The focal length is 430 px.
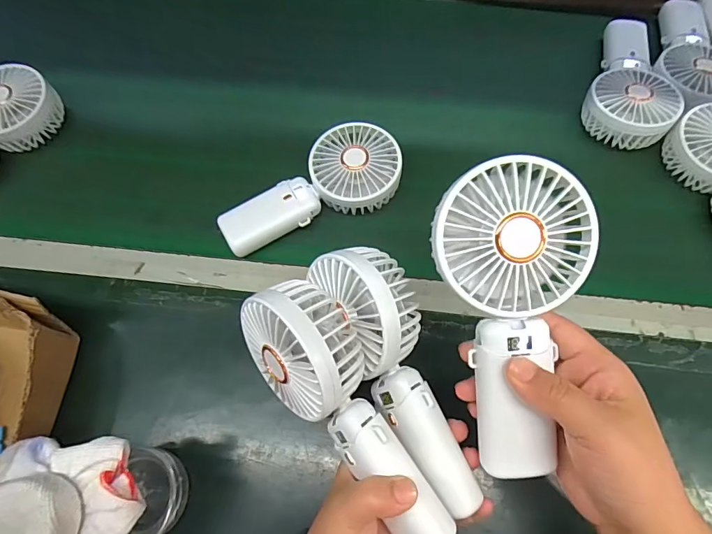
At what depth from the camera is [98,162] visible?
464 mm

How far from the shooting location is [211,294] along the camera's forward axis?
0.392 metres

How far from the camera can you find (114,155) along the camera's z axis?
1.533 ft

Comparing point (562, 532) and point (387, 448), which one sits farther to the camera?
point (562, 532)

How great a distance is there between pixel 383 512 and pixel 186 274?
0.273m

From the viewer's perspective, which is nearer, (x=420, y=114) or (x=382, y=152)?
(x=382, y=152)

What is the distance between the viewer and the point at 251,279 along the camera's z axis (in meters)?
0.399

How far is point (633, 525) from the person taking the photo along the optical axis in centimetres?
21.9

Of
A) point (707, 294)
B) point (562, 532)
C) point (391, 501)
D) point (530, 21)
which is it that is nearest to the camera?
point (391, 501)

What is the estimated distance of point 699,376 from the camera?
1.180 ft

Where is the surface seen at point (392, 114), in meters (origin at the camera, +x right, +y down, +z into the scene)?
(0.041, -0.171, 0.487)

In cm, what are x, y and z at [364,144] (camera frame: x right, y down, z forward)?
(0.8, -11.8, 41.8)

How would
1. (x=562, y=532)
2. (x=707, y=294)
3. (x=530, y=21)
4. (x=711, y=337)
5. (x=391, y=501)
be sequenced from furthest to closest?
1. (x=530, y=21)
2. (x=707, y=294)
3. (x=711, y=337)
4. (x=562, y=532)
5. (x=391, y=501)

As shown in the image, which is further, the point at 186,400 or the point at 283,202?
the point at 283,202

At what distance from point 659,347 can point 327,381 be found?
301 mm

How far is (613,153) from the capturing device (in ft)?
1.529

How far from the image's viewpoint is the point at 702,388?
35.7 centimetres

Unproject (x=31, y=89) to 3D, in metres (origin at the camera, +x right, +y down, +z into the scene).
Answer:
(-0.337, -0.184, 0.449)

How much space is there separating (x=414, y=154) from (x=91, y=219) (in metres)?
0.331

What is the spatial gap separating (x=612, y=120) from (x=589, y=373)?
0.309 meters

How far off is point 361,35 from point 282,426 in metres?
0.466

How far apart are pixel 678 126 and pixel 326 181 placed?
1.160 ft

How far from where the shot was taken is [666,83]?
45.1 centimetres
